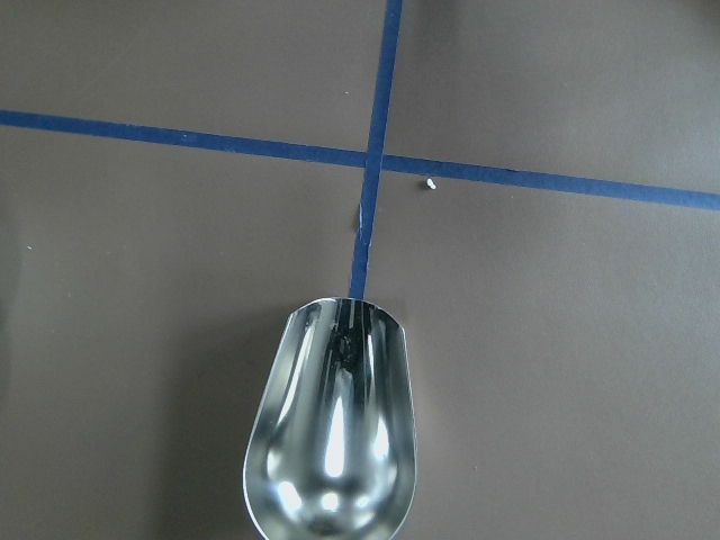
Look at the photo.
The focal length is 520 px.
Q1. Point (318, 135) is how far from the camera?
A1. 33.4 cm

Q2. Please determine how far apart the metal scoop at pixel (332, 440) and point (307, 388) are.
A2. 3.3 cm

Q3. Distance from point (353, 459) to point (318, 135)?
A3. 20.1 cm

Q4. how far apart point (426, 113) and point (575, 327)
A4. 16.6 cm

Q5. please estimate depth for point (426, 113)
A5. 33.3 cm

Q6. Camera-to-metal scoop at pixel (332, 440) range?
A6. 30.2 cm

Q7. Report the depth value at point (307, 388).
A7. 30.7 cm

